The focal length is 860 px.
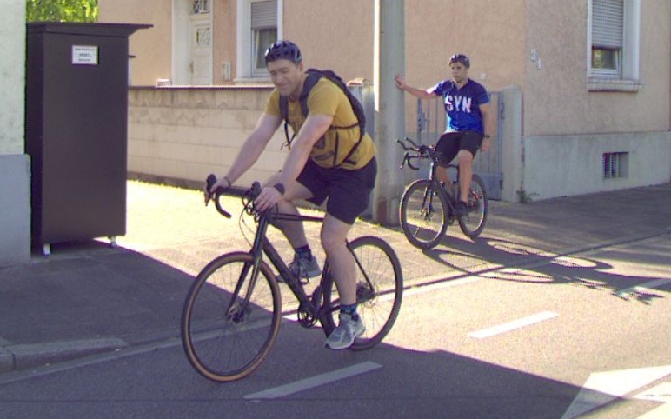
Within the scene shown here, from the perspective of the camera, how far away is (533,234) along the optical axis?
32.5ft

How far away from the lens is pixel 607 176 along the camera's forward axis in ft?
46.3

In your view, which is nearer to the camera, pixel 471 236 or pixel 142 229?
pixel 142 229

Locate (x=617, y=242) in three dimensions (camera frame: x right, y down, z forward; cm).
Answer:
(305, 32, 997)

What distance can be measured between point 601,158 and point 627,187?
615mm

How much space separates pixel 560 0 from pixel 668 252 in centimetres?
487

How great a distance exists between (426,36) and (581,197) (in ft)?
10.6

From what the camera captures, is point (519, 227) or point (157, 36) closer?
point (519, 227)

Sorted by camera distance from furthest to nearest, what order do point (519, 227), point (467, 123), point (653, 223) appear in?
point (653, 223), point (519, 227), point (467, 123)

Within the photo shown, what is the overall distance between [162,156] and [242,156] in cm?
801

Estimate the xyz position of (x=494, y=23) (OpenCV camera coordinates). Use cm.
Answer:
(229, -263, 1268)

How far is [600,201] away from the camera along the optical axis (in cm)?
1255

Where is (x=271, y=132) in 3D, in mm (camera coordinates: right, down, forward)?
(-386, -441, 5116)

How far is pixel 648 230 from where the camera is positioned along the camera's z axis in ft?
35.4

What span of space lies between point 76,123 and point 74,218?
2.63 ft

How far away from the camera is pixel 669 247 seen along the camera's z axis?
31.5 feet

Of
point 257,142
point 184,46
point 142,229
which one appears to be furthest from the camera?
point 184,46

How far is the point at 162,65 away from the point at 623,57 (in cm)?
932

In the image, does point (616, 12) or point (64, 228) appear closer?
point (64, 228)

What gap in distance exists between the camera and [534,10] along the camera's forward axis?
12345mm

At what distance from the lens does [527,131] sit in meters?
12.4

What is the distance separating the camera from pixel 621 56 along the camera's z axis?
48.3 ft

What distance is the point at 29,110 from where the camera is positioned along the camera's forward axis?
7384 millimetres
